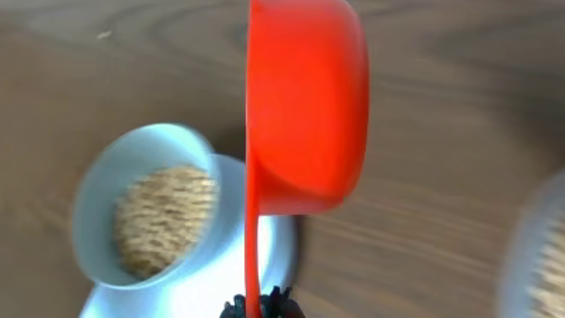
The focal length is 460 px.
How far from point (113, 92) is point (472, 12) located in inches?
14.22

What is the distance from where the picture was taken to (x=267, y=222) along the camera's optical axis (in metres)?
0.317

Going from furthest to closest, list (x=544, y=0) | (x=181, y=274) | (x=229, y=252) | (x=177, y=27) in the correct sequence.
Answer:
(x=177, y=27), (x=544, y=0), (x=229, y=252), (x=181, y=274)

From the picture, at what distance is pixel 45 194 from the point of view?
1.546 feet

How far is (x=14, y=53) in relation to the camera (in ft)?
2.030

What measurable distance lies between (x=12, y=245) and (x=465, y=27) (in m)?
0.477

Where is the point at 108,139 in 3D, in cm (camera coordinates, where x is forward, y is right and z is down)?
(47.1, -18.4, -2.1)

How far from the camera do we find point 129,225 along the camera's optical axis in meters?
0.339

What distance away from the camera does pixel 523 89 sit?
334mm

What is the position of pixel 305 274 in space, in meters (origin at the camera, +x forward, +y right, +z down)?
(0.331, 0.016, 0.084)

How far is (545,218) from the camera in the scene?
0.744 ft

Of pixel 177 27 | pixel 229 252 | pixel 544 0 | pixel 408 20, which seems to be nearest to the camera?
pixel 229 252

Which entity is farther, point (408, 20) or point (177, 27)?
point (177, 27)

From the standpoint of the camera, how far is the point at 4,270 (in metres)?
0.445

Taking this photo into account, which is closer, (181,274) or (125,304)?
(181,274)

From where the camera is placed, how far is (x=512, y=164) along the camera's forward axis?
31.4cm

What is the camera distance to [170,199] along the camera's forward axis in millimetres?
341

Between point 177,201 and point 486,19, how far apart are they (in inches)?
10.86

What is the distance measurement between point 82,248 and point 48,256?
0.152 meters

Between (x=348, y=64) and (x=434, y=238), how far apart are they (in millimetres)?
239

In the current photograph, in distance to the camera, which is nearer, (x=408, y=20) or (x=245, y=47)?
(x=408, y=20)

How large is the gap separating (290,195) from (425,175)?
252 mm

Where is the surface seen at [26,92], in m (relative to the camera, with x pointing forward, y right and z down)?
(0.566, -0.329, -0.085)
